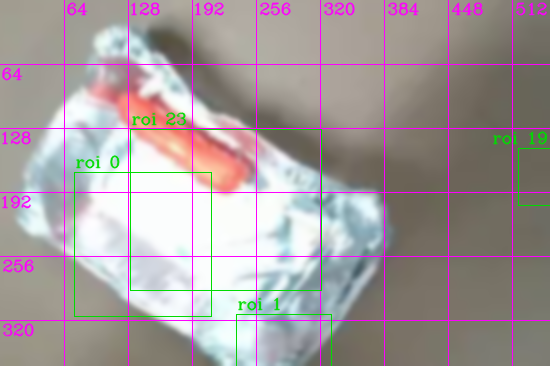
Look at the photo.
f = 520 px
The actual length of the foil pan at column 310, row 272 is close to 23cm.
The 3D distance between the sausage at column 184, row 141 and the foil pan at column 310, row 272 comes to 12cm.
